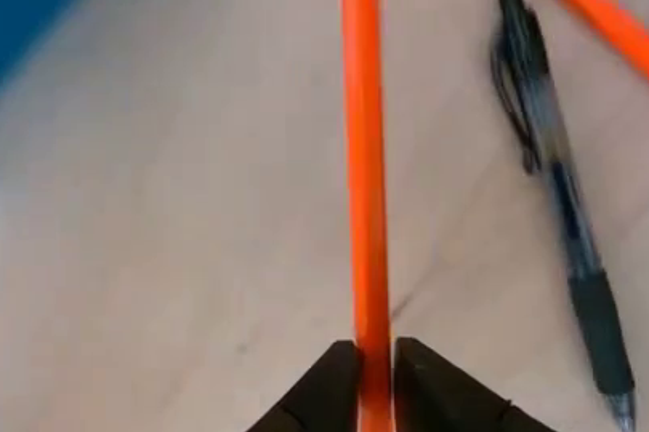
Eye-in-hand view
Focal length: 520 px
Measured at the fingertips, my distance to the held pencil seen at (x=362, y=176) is 4 centimeters.
